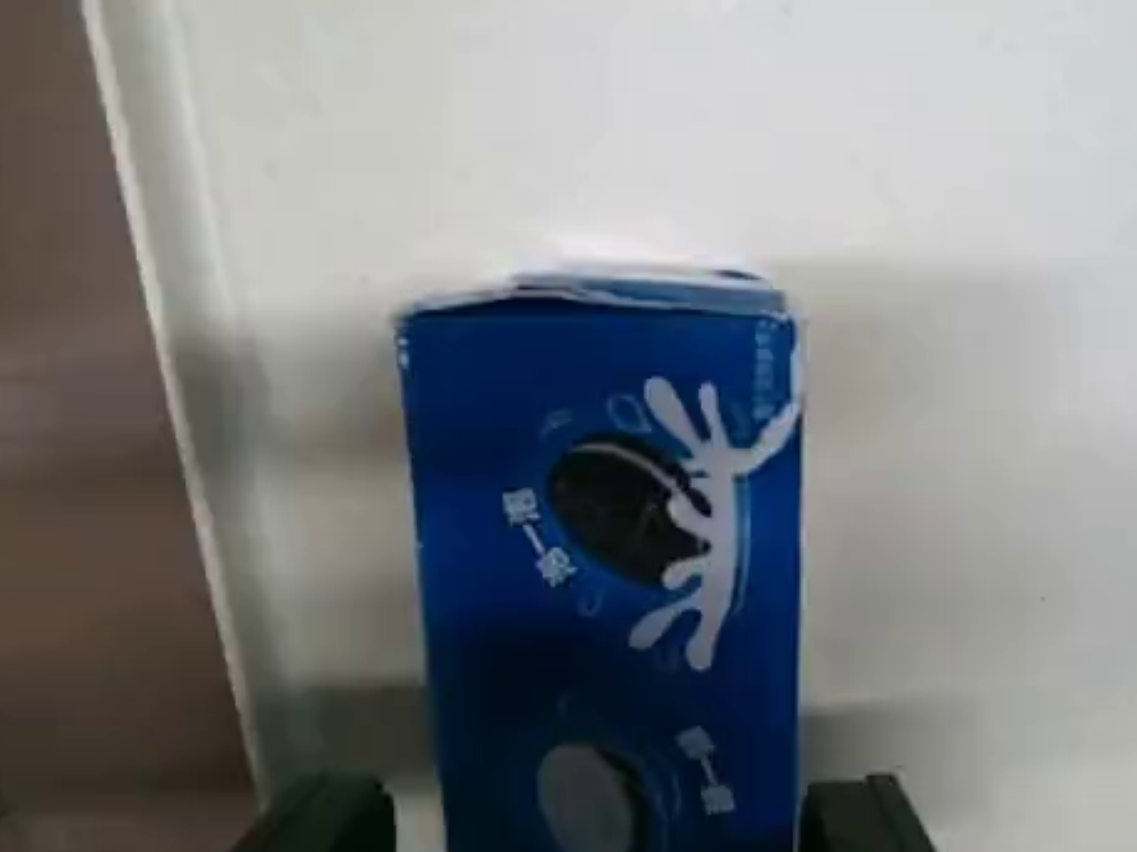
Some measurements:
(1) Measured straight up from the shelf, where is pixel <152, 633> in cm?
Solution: Its height is 0.0 cm.
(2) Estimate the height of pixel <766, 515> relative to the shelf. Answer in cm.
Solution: Its height is 6.5 cm.
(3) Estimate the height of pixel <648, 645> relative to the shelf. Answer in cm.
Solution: Its height is 6.4 cm.
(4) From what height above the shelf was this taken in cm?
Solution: It's 18.6 cm up.
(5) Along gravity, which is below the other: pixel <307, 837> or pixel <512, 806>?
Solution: It's pixel <512, 806>.
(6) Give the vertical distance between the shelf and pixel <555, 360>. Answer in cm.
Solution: Its height is 6.3 cm.
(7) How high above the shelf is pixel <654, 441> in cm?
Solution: Its height is 6.4 cm.
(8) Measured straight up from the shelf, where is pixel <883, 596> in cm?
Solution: Its height is 0.0 cm.
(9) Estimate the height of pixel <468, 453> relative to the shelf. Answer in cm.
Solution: Its height is 6.2 cm.
